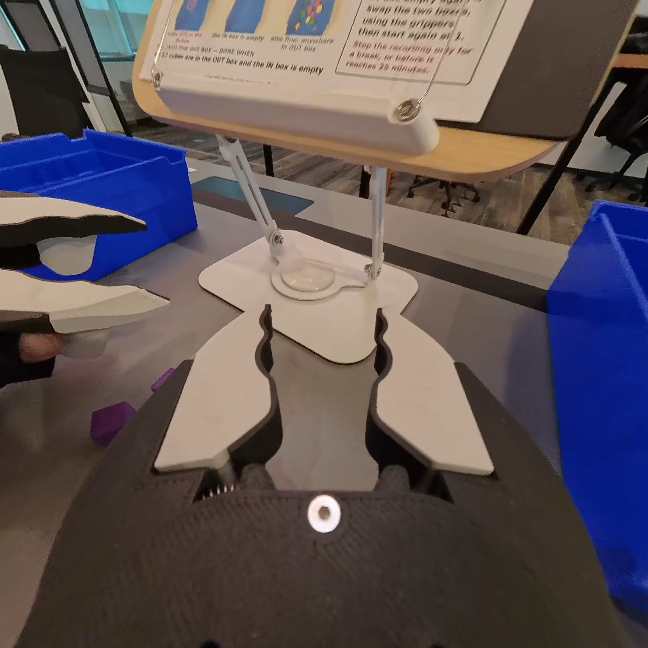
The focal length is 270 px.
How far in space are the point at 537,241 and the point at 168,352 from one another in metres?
0.511

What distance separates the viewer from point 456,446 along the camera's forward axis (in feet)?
0.217

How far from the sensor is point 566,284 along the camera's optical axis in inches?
10.44

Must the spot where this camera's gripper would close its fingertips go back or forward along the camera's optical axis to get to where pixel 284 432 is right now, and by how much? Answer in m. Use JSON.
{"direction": "forward", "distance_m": 0.053}

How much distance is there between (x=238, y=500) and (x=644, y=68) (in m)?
1.616

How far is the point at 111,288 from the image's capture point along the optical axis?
0.511 feet

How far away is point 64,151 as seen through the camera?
0.393 m

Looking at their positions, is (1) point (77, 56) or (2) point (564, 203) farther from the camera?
(2) point (564, 203)

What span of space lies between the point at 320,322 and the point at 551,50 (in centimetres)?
22.4

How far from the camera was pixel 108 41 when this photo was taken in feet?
12.660

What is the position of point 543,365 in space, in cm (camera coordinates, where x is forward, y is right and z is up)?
(24.6, 19.8, -3.7)

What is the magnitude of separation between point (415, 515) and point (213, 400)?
0.187 ft

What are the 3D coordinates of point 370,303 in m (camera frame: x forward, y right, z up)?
(0.295, 0.051, 0.023)

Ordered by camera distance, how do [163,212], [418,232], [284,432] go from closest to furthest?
[284,432], [163,212], [418,232]

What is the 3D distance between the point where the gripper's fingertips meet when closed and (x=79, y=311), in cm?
13.0

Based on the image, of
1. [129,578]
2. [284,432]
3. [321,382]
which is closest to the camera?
[129,578]

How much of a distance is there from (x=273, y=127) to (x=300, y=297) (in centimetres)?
15.1

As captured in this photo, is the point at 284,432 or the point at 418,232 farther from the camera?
the point at 418,232

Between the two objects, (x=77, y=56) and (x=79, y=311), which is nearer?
(x=79, y=311)

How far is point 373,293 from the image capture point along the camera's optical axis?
308mm

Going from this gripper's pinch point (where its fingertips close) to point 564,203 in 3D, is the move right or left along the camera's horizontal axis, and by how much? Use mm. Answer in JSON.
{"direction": "right", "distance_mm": 2339}

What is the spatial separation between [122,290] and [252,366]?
12.1 cm

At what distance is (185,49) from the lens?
0.717ft

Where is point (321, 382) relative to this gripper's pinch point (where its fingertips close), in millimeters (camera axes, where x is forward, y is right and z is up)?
(84, -3, -57)

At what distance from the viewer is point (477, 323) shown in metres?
0.282

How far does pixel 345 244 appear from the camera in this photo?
15.34 inches

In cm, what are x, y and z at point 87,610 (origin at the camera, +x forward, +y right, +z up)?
(4.0, -3.4, -4.2)
